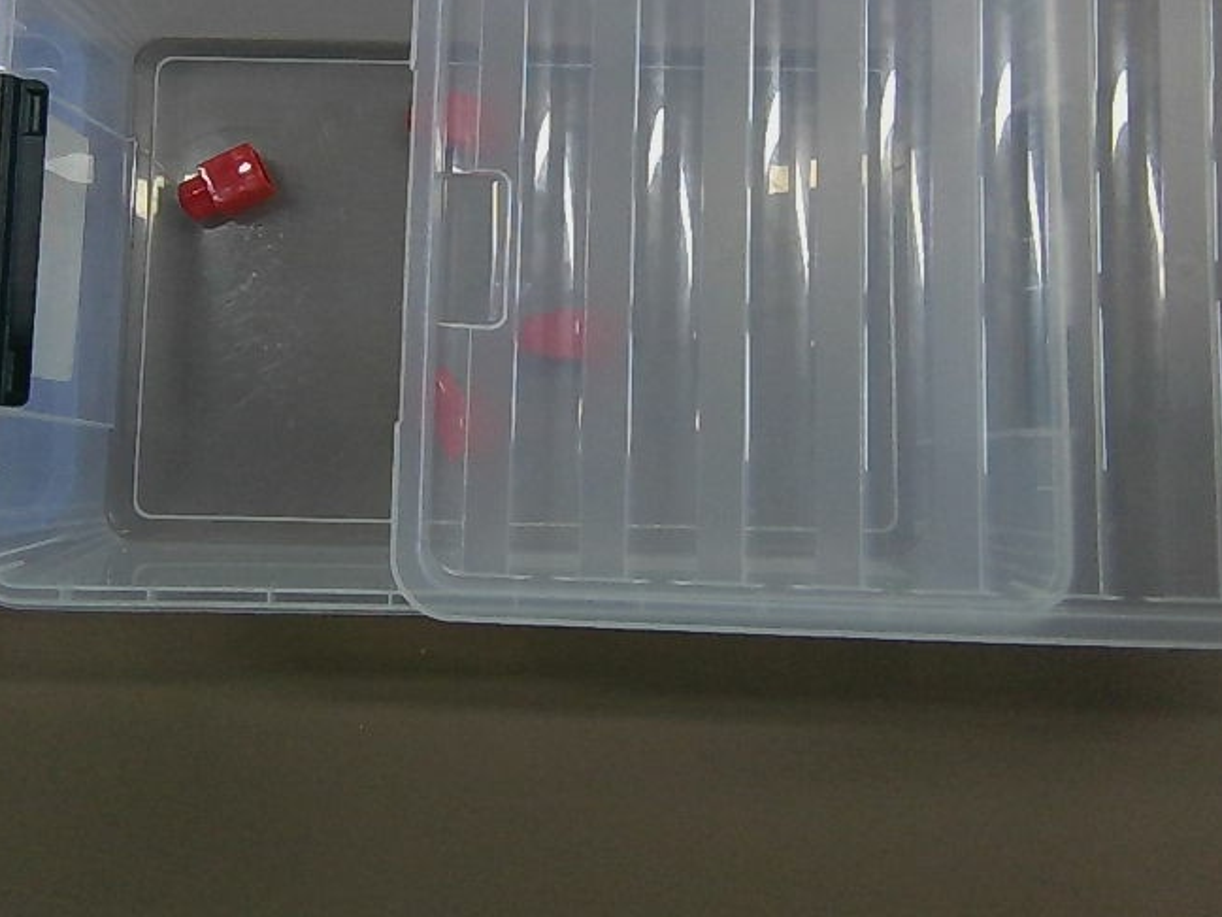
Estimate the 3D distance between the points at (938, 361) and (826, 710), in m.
0.276
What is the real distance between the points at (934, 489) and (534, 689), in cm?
30.0
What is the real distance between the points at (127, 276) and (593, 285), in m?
0.341
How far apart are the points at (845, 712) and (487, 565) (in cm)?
30.9
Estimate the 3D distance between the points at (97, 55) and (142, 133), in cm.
5.8
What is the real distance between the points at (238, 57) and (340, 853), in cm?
52.3
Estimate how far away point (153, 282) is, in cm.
85.4
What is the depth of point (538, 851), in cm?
81.6
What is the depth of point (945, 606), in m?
0.656
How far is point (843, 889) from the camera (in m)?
0.815
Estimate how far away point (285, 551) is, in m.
0.839
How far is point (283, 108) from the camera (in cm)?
87.5
